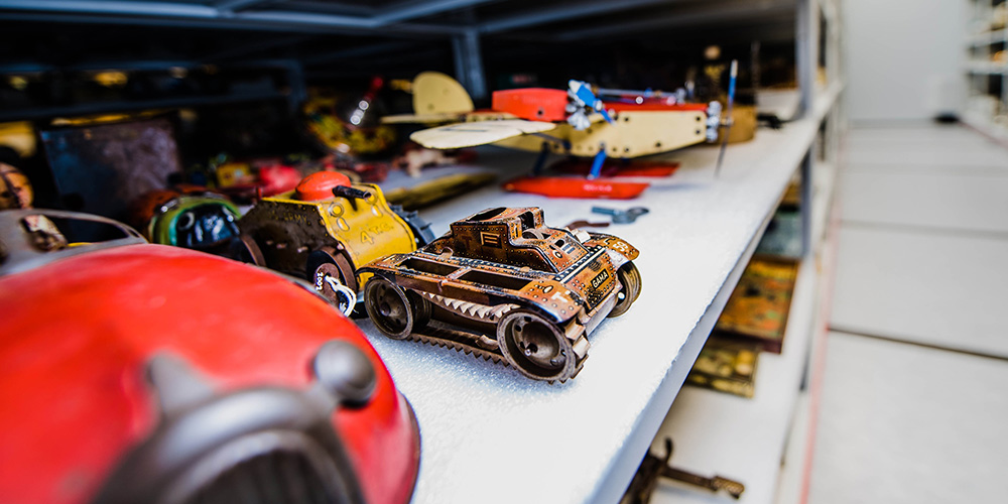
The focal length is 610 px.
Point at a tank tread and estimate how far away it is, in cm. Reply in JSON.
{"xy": [494, 354], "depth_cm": 35.3}
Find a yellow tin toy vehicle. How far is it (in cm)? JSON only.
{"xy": [329, 232], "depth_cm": 40.8}
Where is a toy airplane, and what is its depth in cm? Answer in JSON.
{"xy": [563, 130], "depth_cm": 72.3}
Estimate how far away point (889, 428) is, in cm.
85.9
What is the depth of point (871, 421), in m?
0.88
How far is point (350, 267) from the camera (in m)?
0.41
